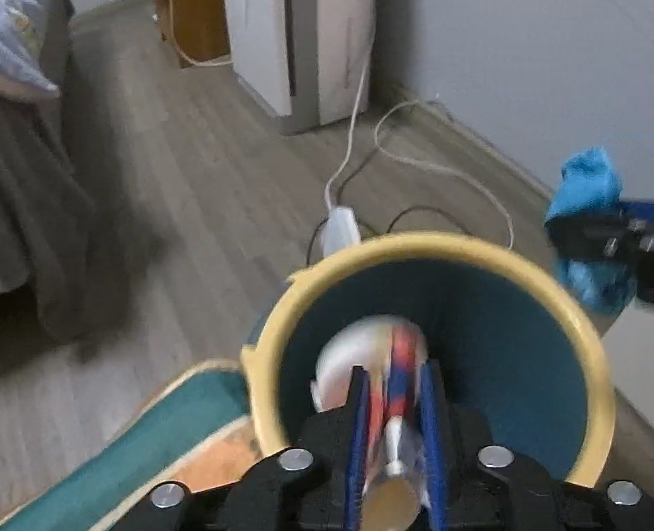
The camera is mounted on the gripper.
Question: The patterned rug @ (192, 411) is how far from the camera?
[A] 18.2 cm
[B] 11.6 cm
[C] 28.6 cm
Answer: C

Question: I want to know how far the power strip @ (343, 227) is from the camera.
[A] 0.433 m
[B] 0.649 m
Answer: B

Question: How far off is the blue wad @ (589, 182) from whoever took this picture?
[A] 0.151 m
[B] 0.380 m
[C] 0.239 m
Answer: A

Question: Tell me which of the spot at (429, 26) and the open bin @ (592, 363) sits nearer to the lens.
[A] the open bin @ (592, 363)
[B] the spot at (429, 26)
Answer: A

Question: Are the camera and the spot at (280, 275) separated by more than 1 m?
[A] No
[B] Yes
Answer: A

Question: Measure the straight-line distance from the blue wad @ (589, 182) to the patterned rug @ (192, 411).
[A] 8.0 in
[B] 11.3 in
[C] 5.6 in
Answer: B

